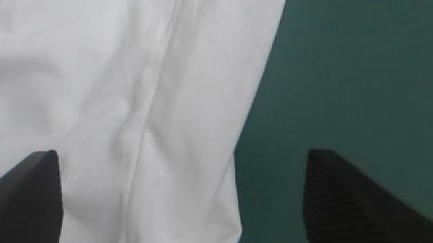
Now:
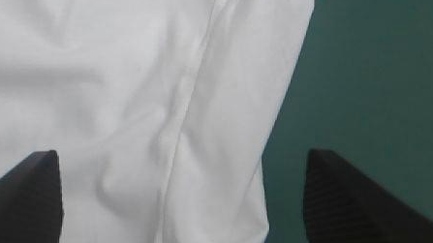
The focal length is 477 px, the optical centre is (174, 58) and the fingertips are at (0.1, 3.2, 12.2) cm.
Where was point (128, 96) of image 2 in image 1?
[86, 88]
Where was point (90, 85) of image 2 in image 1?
[44, 76]
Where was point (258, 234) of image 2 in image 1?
[230, 238]
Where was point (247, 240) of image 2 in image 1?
out of view
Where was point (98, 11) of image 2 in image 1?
out of view
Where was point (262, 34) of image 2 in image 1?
[234, 18]
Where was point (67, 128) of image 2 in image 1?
[20, 125]
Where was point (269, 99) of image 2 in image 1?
[241, 90]
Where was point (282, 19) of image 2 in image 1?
[255, 2]
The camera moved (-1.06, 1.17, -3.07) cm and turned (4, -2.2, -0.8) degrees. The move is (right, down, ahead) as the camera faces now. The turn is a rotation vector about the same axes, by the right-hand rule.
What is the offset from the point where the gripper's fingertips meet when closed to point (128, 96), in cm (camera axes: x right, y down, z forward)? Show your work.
In image 1: (86, 88)
Lens distortion: small
With the camera's turn undone = (86, 88) rotated by (-4, 2.2, 0.8) degrees = (104, 120)
Shift in x = 104 - 128 = -24 px
Pixels from centre = 104 - 174 = -70 px
Depth = (focal length * move right - pixels from centre * move ahead) / shift = (477 * (-1.06) - (-70) * (-3.07)) / (-24) = (-505.62 - 214.9) / (-24) = -720.52 / (-24) = 30.0 cm
Right of the camera = (x - centre x) * depth / focal length = (128 - 174) * 30.0 / 477 = -2.9 cm
Down from the camera = (y - centre y) * depth / focal length = (96 - 58) * 30.0 / 477 = 2.4 cm
Offset = (right, down, depth) - fingertips = (-2.9, 2.4, 30.0) - (0.1, 3.2, 12.2) = (-3.0, -0.8, 17.8) cm
Between the fingers? no
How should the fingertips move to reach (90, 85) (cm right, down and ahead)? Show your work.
In image 1: (44, 76)
Lens distortion: small
With the camera's turn undone = (44, 76) rotated by (-4, 2.2, 0.8) degrees = (62, 107)
Shift in x = 62 - 90 = -28 px
Pixels from centre = 62 - 174 = -112 px
Depth = (focal length * move right - pixels from centre * move ahead) / shift = (477 * (-1.06) - (-112) * (-3.07)) / (-28) = (-505.62 - 343.84) / (-28) = -849.46 / (-28) = 30.3 cm
Right of the camera = (x - centre x) * depth / focal length = (90 - 174) * 30.3 / 477 = -5.3 cm
Down from the camera = (y - centre y) * depth / focal length = (85 - 58) * 30.3 / 477 = 1.7 cm
Offset = (right, down, depth) - fingertips = (-5.3, 1.7, 30.3) - (0.1, 3.2, 12.2) = (-5.4, -1.5, 18.1) cm
Between the fingers? no
